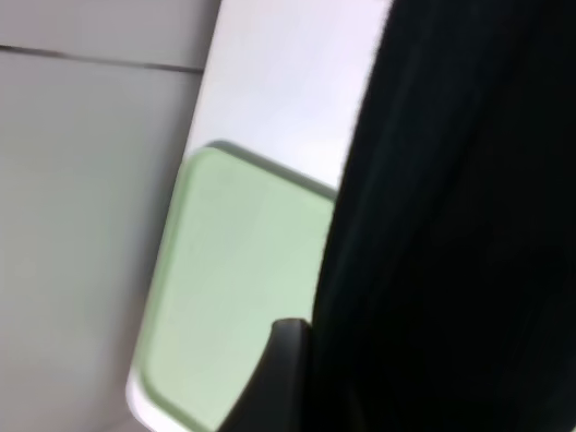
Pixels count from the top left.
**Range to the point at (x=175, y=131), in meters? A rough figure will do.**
0.63 m

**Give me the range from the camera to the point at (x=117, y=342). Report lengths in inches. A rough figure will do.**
27 in

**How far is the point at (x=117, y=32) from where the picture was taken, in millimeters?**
537 mm

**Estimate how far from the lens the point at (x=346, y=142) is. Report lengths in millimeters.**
521 mm

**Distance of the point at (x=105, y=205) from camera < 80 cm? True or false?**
True

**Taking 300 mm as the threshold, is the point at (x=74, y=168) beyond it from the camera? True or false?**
True

